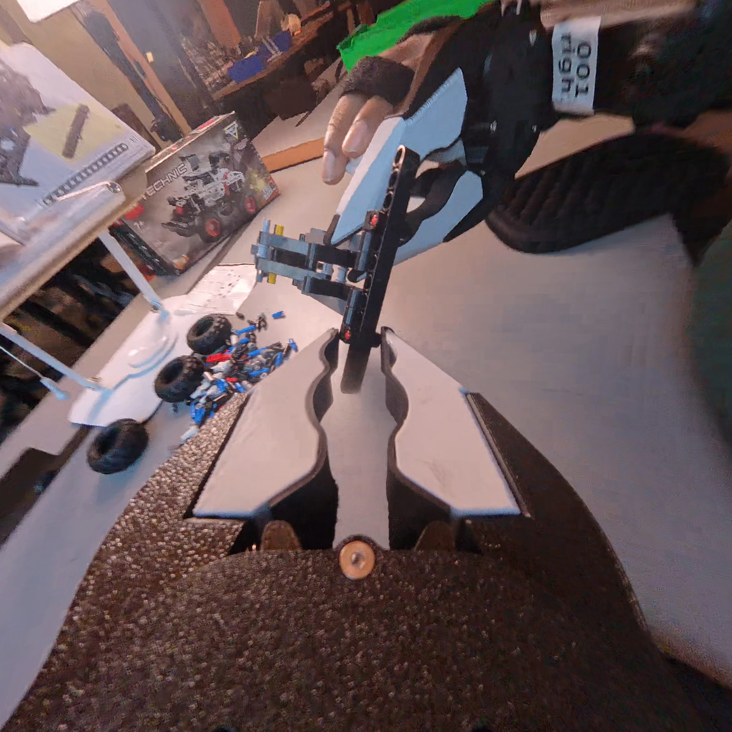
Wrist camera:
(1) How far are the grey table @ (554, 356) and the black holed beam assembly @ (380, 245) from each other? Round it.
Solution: 17 centimetres.
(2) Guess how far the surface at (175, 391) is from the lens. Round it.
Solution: 33 centimetres.
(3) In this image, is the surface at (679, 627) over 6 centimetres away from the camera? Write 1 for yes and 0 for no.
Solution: 1
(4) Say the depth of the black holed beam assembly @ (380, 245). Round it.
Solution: 13 centimetres.
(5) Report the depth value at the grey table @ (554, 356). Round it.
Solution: 22 centimetres.
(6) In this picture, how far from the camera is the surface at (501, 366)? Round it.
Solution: 23 centimetres.
